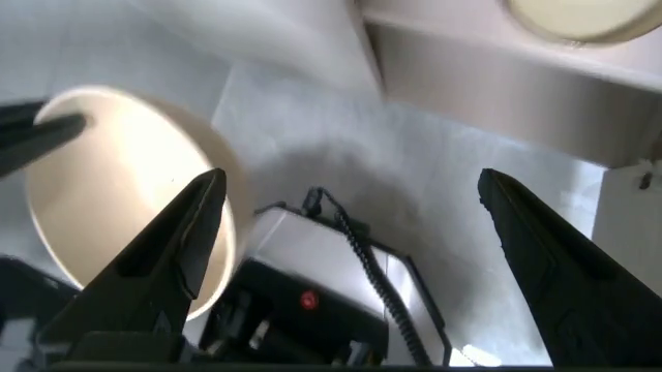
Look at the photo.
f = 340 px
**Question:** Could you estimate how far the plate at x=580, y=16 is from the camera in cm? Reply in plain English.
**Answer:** The plate at x=580, y=16 sits 34.5 centimeters from the camera.

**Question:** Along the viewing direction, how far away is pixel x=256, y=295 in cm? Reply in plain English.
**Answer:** Pixel x=256, y=295 lies at roughly 59.2 centimeters from the camera.

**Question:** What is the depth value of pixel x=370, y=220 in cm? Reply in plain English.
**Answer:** Relative to the camera, pixel x=370, y=220 sits at a depth of 77.9 centimeters.

